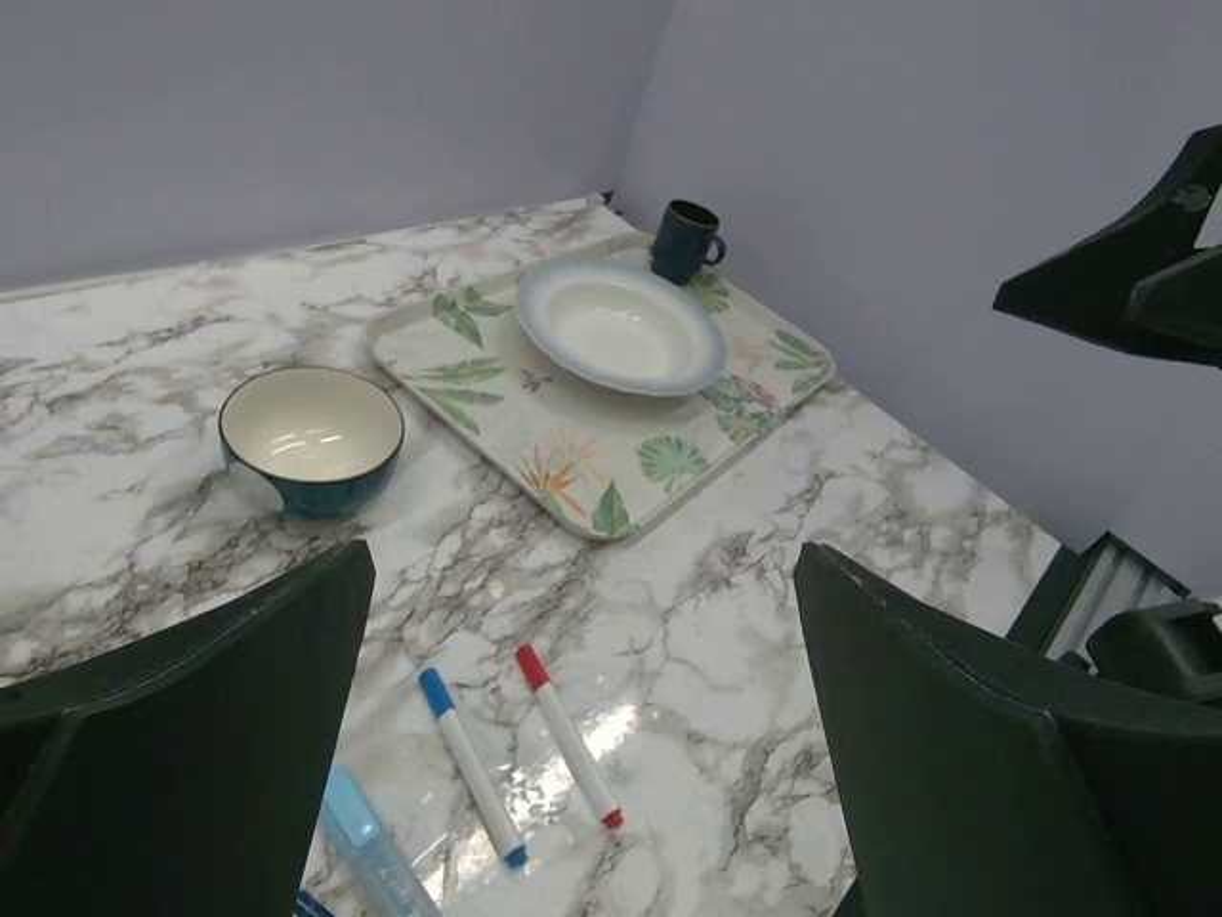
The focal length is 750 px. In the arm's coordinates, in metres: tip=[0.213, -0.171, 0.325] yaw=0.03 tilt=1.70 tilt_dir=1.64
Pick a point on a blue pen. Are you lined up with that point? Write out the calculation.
Blue pen: pixel (392, 887)
Going straight down, the gripper lands: below the picture
Offset right in the picture ≈ -0.022 m
Offset up in the picture ≈ 0.033 m
Picture right, in the arm's axes = (cos(yaw), sin(yaw)) = (cos(0.03), sin(0.03)) = (1.000, 0.030)
Picture up, in the arm's axes = (-sin(yaw), cos(yaw)) = (-0.030, 1.000)
Move = offset right × picture right + offset up × picture up = -0.022 × (1.000, 0.030) + 0.033 × (-0.030, 1.000) = (-0.023, 0.032) m
Target = tip + move = (0.213, -0.171) + (-0.023, 0.032) = (0.190, -0.139) m
Distance to move = √((-0.023)² + 0.032²) = 0.039 m
Lined up (within 0.02 m)? 0.039 ≥ 0.02, so no
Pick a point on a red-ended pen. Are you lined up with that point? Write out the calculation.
Red-ended pen: pixel (575, 753)
Going straight down, the gripper lands: below the picture
Offset right in the picture ≈ 0.070 m
Offset up in the picture ≈ 0.118 m
Picture right, in the arm's axes = (cos(yaw), sin(yaw)) = (cos(0.03), sin(0.03)) = (1.000, 0.030)
Picture up, in the arm's axes = (-sin(yaw), cos(yaw)) = (-0.030, 1.000)
Move = offset right × picture right + offset up × picture up = 0.070 × (1.000, 0.030) + 0.118 × (-0.030, 1.000) = (0.066, 0.120) m
Target = tip + move = (0.213, -0.171) + (0.066, 0.120) = (0.279, -0.051) m
Distance to move = √(0.066² + 0.120²) = 0.137 m
Lined up (within 0.02 m)? 0.137 ≥ 0.02, so no
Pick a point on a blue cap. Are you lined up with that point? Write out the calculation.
Blue cap: pixel (430, 679)
Going straight down, the gripper lands: below the picture
Offset right in the picture ≈ -0.024 m
Offset up in the picture ≈ 0.148 m
Picture right, in the arm's axes = (cos(yaw), sin(yaw)) = (cos(0.03), sin(0.03)) = (1.000, 0.030)
Picture up, in the arm's axes = (-sin(yaw), cos(yaw)) = (-0.030, 1.000)
Move = offset right × picture right + offset up × picture up = -0.024 × (1.000, 0.030) + 0.148 × (-0.030, 1.000) = (-0.028, 0.147) m
Target = tip + move = (0.213, -0.171) + (-0.028, 0.147) = (0.185, -0.024) m
Distance to move = √((-0.028)² + 0.147²) = 0.150 m
Lined up (within 0.02 m)? 0.150 ≥ 0.02, so no
